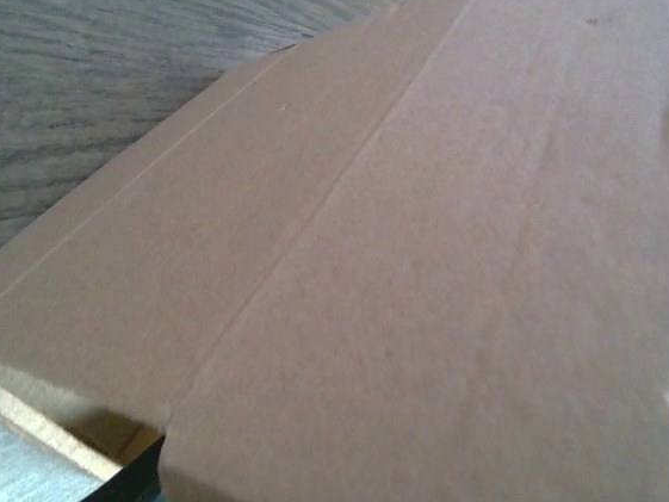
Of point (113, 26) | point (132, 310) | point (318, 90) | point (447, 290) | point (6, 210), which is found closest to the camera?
point (447, 290)

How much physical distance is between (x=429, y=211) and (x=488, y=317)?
2.2 cm

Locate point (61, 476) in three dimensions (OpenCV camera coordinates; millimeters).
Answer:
(-104, 86, 175)

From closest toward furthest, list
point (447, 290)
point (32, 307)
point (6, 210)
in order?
1. point (447, 290)
2. point (32, 307)
3. point (6, 210)

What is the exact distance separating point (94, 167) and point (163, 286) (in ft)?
0.425

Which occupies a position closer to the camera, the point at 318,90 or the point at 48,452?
the point at 318,90

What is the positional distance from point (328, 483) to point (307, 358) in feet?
0.054

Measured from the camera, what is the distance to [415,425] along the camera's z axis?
51 millimetres

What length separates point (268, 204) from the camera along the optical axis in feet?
0.304

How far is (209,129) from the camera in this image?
15.5 cm

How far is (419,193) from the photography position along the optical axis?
0.078 metres

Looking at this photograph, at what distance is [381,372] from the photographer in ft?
0.186

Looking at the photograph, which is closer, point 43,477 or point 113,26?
point 43,477

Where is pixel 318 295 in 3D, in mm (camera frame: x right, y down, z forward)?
(-2, 7, 69)

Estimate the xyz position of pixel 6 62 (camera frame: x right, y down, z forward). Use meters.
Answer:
(-0.116, -0.067, 0.166)

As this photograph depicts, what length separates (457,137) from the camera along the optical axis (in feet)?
0.277

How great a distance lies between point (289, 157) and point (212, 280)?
3.7 cm

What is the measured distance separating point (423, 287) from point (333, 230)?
2.0 cm

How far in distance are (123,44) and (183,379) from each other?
0.186 meters

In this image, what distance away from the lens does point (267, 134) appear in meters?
0.124

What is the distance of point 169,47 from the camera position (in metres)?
0.220

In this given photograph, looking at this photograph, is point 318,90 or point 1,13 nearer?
point 318,90

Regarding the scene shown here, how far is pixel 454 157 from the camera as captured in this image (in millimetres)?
81
